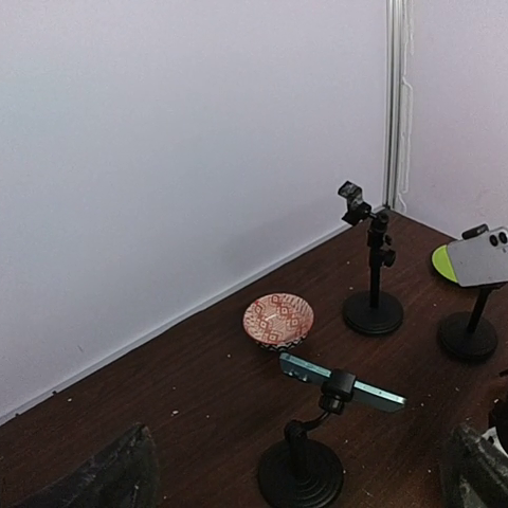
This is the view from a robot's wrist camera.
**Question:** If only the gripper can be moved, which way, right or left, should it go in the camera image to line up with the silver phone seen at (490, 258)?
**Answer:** right

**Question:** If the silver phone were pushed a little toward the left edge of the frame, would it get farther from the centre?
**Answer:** no

